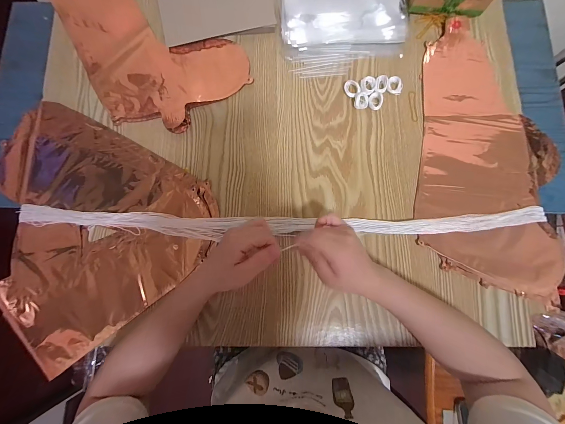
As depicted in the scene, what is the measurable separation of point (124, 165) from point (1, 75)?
301 mm

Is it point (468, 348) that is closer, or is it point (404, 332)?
point (468, 348)

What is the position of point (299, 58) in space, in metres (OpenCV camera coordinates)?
(0.028, -0.263, 0.428)

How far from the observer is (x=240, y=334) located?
0.36 meters

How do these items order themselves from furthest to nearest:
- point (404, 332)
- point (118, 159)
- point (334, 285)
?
1. point (118, 159)
2. point (404, 332)
3. point (334, 285)

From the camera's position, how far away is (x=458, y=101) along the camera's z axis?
40.6 cm

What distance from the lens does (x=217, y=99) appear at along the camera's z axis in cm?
42.3

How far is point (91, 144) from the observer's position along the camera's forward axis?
40.5cm

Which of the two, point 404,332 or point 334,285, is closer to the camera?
point 334,285

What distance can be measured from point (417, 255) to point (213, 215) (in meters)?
0.32

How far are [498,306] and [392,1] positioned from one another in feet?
1.70

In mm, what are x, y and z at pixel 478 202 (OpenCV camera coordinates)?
(299, -14, 381)

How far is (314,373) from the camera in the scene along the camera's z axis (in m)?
0.39

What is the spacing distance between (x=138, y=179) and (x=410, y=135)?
442 millimetres

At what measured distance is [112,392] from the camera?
0.30 metres

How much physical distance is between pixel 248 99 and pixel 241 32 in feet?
0.44

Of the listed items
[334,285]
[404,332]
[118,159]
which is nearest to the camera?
[334,285]

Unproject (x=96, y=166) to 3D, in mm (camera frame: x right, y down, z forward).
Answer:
(-293, -72, 393)

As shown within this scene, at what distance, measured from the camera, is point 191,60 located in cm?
43.6

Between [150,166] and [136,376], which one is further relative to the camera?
[150,166]

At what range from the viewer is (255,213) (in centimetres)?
38.7

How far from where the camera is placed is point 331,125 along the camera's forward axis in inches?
16.16

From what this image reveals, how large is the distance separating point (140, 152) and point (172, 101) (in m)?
0.10
